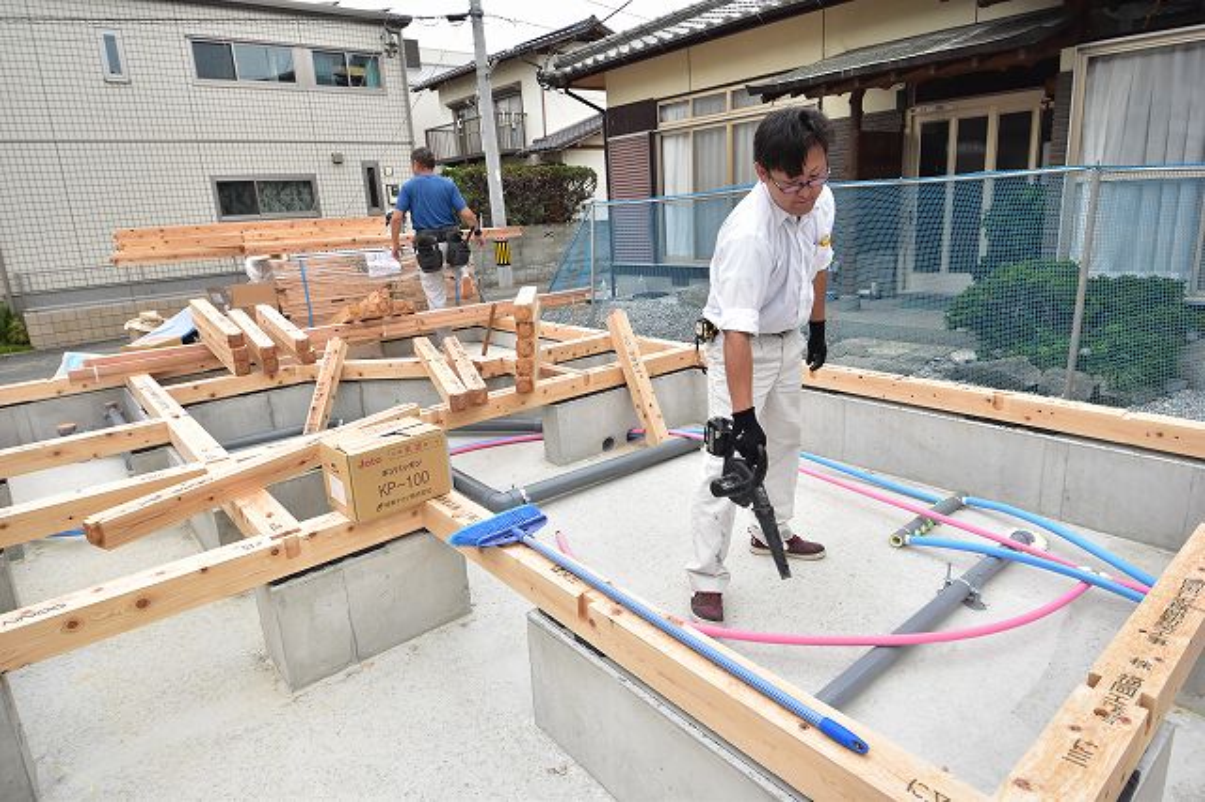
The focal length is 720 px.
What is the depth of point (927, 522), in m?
3.102
